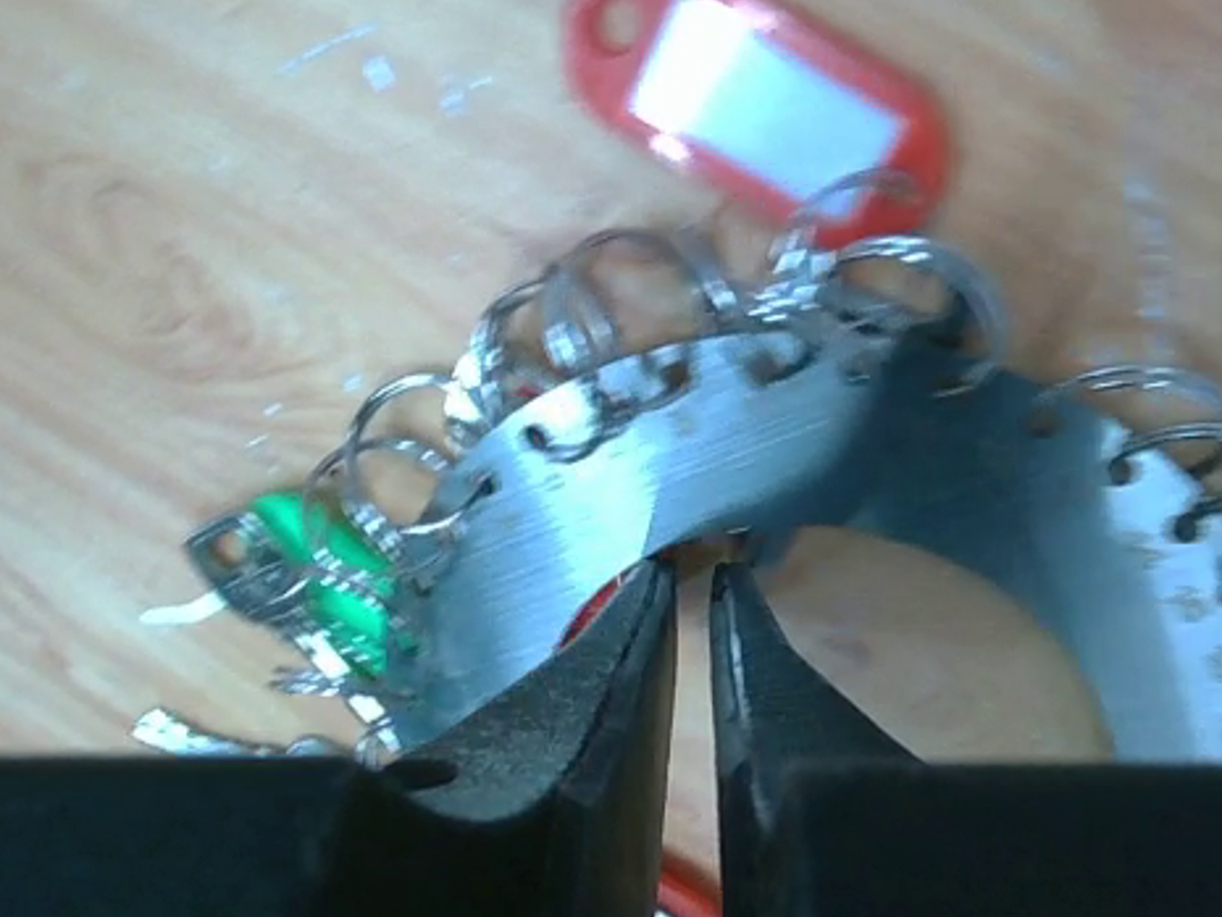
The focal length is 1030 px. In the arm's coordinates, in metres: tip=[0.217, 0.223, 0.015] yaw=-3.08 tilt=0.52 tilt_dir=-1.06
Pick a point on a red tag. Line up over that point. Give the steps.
Red tag: pixel (752, 98)
Going straight down, the gripper lands at: (695, 581)
Offset right in the picture ≈ 0.009 m
Offset up in the picture ≈ 0.068 m
Picture right, in the arm's axes = (cos(yaw), sin(yaw)) = (cos(-3.08), sin(-3.08)) = (-0.998, -0.062)
Picture up, in the arm's axes = (-sin(yaw), cos(yaw)) = (0.062, -0.998)
Move = offset right · picture right + offset up · picture up = 0.009 · (-0.998, -0.062) + 0.068 · (0.062, -0.998) = (-0.005, -0.068) m
New position = tip + move = (0.217, 0.223) + (-0.005, -0.068) = (0.212, 0.155) m
Length of the move = √((-0.005)² + (-0.068)²) = 0.068 m
Lined up before the move (within 0.02 m)? 0.068 ≥ 0.02, so no
